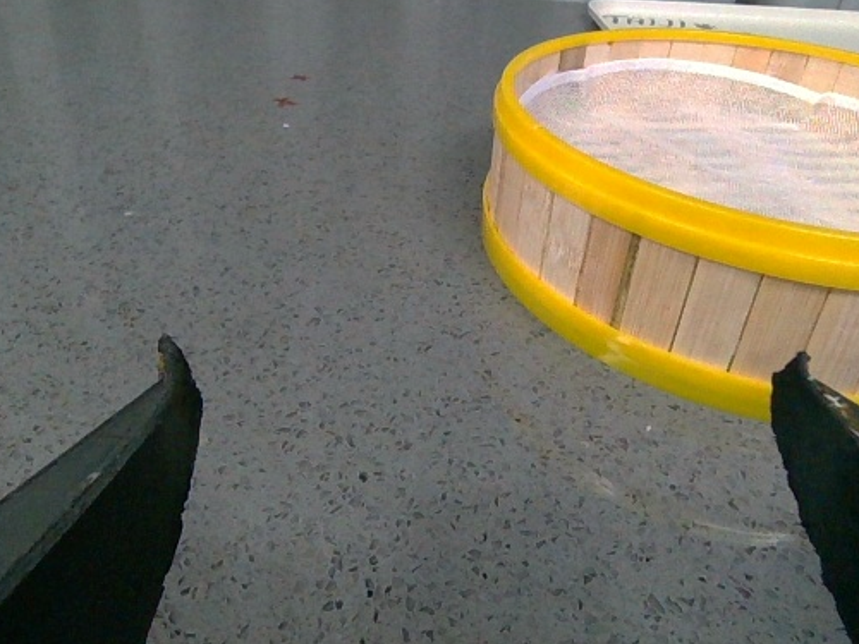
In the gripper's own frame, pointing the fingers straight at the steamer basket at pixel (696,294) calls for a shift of 7.4 cm right and 4.4 cm down.
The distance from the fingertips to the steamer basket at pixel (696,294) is 12.6 cm.
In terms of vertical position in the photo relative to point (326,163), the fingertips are further down.
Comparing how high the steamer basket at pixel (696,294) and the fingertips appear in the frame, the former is higher.
